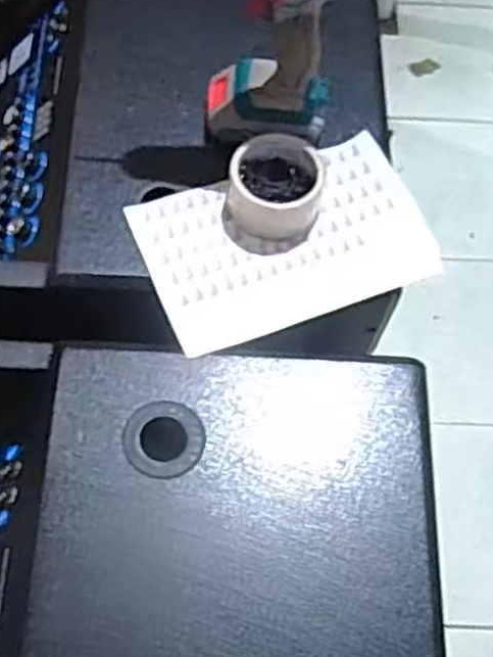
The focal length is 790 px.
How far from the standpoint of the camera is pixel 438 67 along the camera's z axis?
2065mm

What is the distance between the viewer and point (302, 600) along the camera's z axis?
1.984ft

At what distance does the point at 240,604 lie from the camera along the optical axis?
1.968 feet

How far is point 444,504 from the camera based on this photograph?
164.9 cm

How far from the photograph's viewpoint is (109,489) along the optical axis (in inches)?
25.06

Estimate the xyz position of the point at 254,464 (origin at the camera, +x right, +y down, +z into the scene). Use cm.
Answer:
(0.6, 11.6, 65.9)

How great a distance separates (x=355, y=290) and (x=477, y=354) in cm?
103.7

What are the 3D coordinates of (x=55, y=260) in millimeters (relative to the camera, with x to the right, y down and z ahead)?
(-180, -62, 744)

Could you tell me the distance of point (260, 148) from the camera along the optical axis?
76.7 cm

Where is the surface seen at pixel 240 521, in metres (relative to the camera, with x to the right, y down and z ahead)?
(-0.006, 0.158, 0.633)

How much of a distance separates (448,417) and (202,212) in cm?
106.4

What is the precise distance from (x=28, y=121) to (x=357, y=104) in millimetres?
373

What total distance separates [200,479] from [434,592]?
207 mm

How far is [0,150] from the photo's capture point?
3.108 feet

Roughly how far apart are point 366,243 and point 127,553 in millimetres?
366

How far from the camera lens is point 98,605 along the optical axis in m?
0.589

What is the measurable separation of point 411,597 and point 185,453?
216 millimetres

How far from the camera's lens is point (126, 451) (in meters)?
0.653
